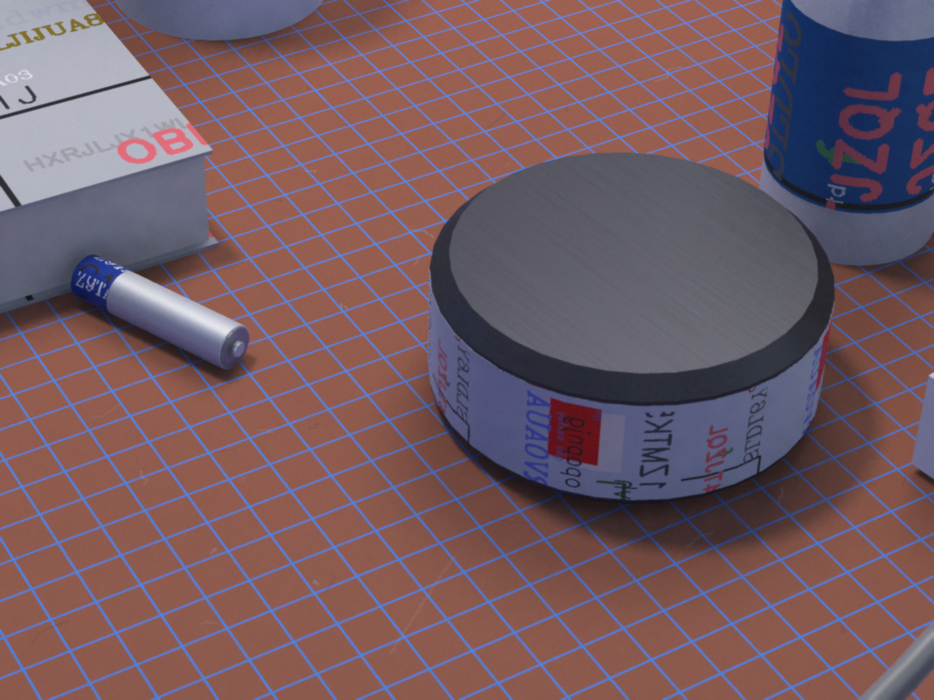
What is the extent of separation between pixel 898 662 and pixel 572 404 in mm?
220

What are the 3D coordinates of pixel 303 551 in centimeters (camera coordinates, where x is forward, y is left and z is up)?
(44.2, 3.3, -4.0)

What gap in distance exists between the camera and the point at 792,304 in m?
0.45

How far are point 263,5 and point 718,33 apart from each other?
12.3 cm

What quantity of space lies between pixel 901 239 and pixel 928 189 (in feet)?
0.04

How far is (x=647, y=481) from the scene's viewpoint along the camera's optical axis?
1.460ft

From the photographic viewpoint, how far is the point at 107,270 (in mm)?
495

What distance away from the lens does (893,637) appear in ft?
1.40

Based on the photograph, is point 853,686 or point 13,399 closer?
point 853,686

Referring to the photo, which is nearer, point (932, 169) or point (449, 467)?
point (449, 467)

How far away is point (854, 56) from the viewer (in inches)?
19.10

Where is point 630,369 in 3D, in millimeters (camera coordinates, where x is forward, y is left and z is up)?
(433, -32, -4)

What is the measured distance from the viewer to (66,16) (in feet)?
1.80

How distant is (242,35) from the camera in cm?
59.2

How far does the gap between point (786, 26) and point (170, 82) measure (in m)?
0.17

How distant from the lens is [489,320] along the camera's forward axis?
1.457 ft

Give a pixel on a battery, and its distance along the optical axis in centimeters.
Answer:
(160, 311), 48.6 centimeters

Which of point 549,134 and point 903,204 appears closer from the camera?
point 903,204
